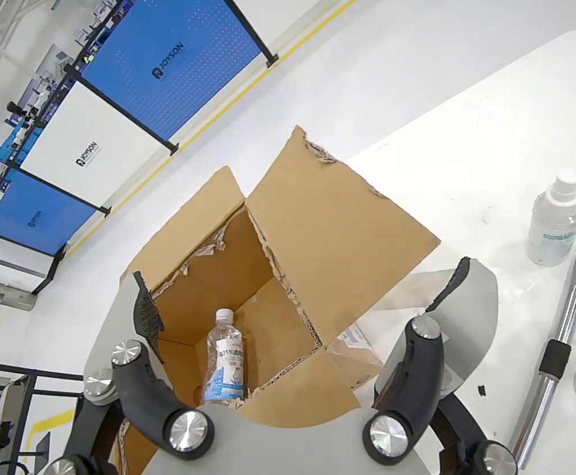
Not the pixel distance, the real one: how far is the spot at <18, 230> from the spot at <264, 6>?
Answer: Approx. 428.0 centimeters.
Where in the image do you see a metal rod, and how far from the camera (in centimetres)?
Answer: <556, 353>, 23.0 centimeters
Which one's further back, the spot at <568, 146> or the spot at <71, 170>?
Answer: The spot at <71, 170>.
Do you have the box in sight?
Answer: Yep.
